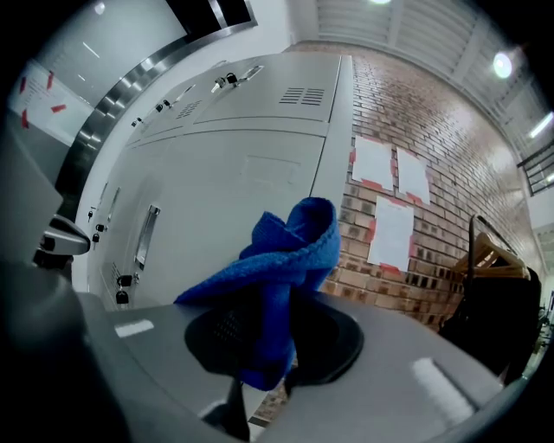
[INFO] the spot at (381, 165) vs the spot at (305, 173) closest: The spot at (305, 173)
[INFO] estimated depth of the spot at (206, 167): 16.3 cm
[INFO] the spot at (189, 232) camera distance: 14.3 cm
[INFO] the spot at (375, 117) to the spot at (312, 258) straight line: 112.4 cm
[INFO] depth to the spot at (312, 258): 7.1 cm
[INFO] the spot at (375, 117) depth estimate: 62.7 cm
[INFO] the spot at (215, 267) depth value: 12.6 cm
